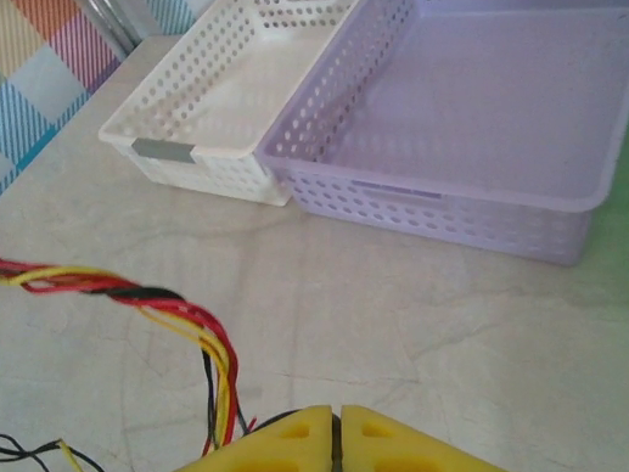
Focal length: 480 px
**Question:** Compare the point at (175, 454) with the point at (376, 4): which one is closer to the camera?
**Answer:** The point at (175, 454).

**Question:** From this vantage point, how far off is the point at (436, 56)? Measure in cm.
**Answer:** 51.8 centimetres.

**Question:** Say the depth of the point at (615, 145). Measure in cm.
**Answer:** 27.9 centimetres.

**Question:** 20 centimetres: is the point at (354, 112) farther than that from the camera?
**Answer:** Yes.

**Question:** What's the z-distance of the point at (10, 419) from the camera? Measure in cm.
**Answer:** 42.1 centimetres.

**Question:** I want to know how far the point at (313, 249) is from the camera. Measure in cm.
**Answer:** 41.8 centimetres.

